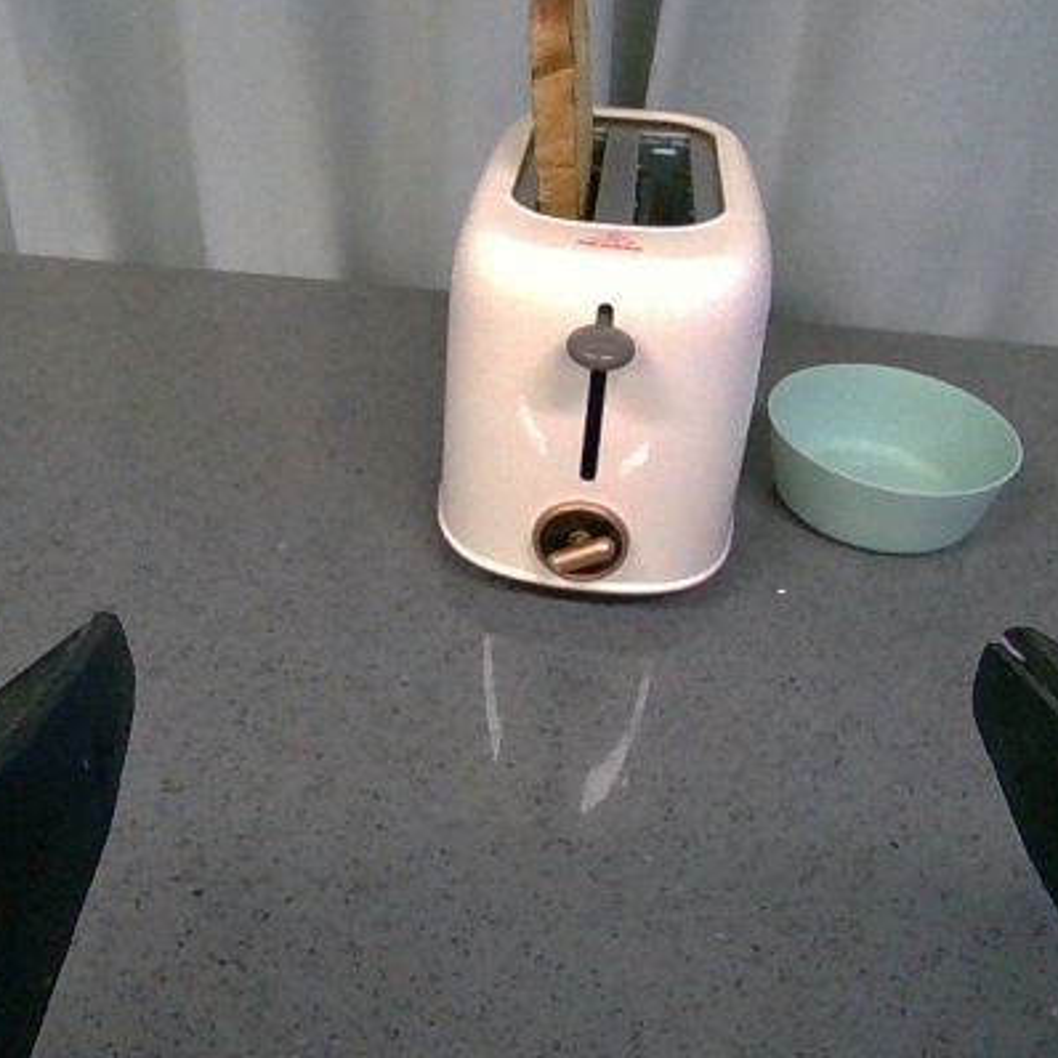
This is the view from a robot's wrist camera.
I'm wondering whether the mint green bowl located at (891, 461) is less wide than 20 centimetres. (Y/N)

Y

